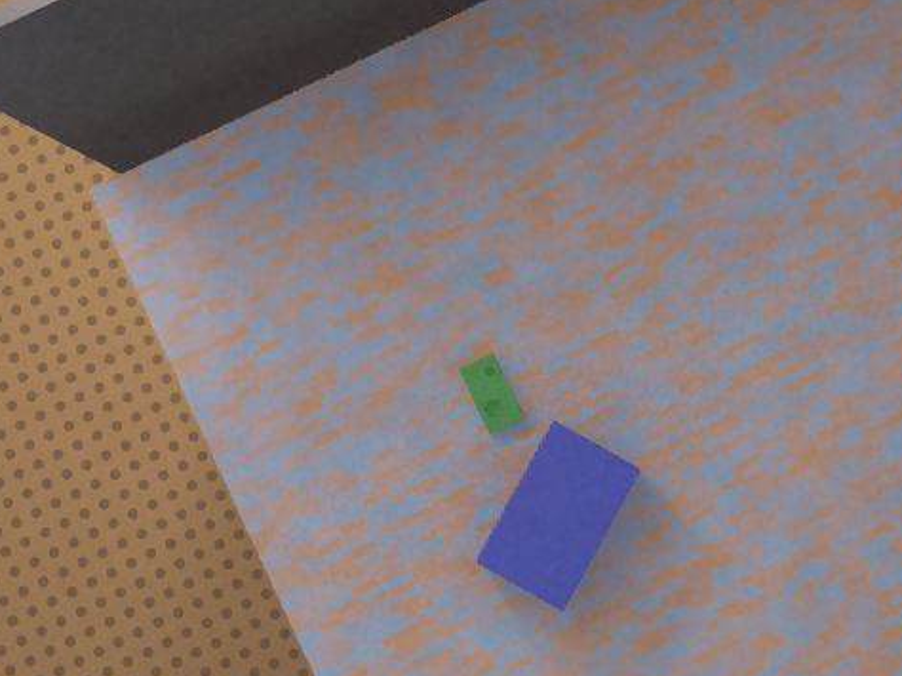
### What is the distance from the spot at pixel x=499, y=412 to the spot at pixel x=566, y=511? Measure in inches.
5.7

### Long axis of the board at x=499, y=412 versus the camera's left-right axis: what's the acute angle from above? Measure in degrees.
64

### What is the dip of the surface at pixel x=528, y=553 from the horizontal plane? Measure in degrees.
0

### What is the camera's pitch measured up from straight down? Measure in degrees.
6

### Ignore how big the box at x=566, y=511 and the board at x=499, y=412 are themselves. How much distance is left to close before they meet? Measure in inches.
1.3

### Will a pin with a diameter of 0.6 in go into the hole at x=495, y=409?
Yes.

